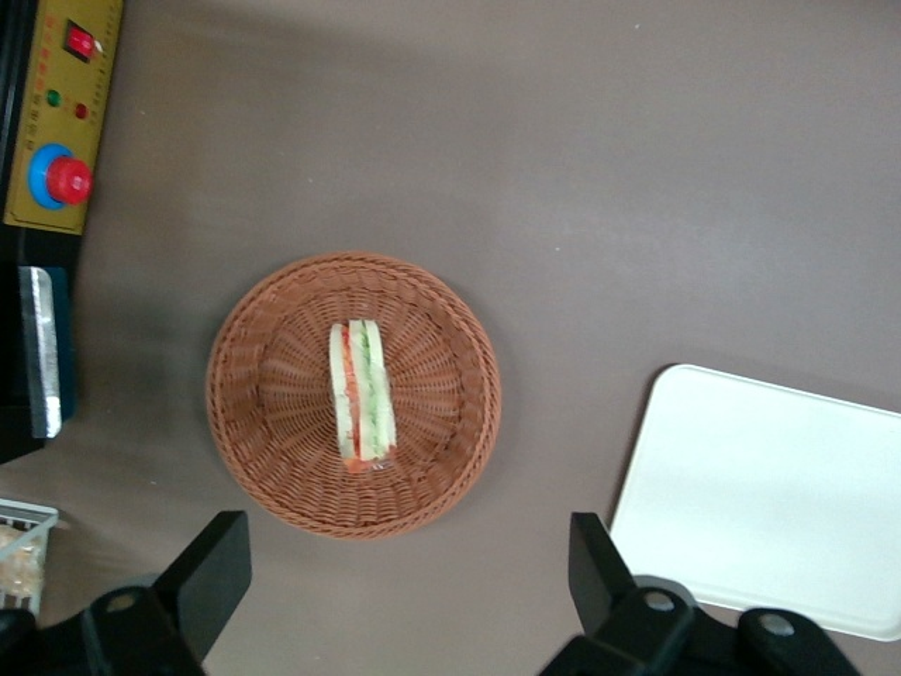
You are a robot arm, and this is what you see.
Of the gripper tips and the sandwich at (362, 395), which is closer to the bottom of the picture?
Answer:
The gripper tips.
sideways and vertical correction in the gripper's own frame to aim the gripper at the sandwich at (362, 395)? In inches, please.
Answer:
2.8 inches to the left, 2.0 inches down.
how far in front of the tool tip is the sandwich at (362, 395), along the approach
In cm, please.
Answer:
34.0 centimeters.
